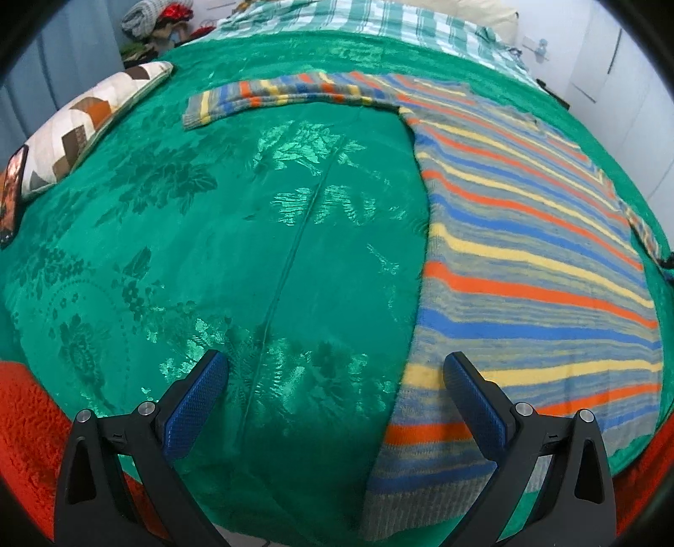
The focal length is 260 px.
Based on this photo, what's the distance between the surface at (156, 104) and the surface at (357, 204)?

38.9 centimetres

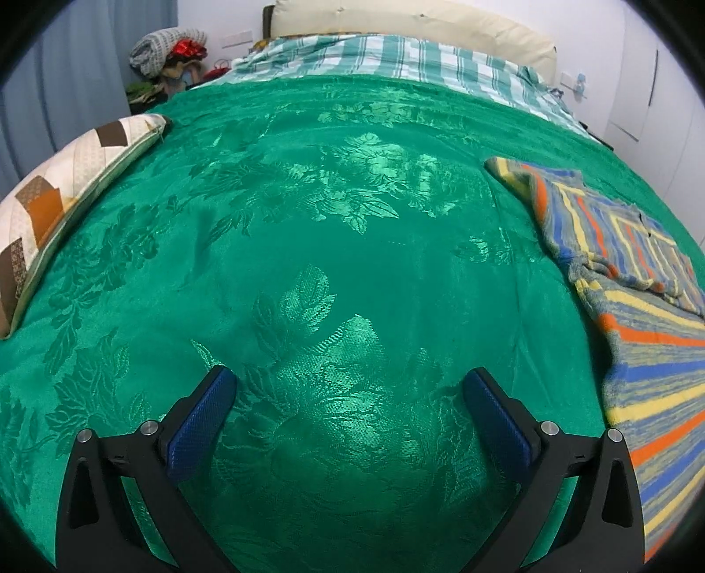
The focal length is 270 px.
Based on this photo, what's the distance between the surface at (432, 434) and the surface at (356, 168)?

18.7 centimetres

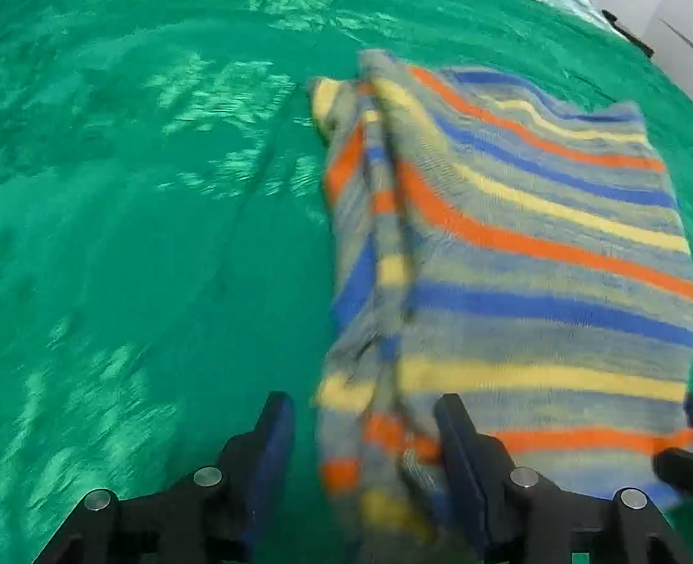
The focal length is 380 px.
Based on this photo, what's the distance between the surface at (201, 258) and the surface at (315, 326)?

4.8 centimetres

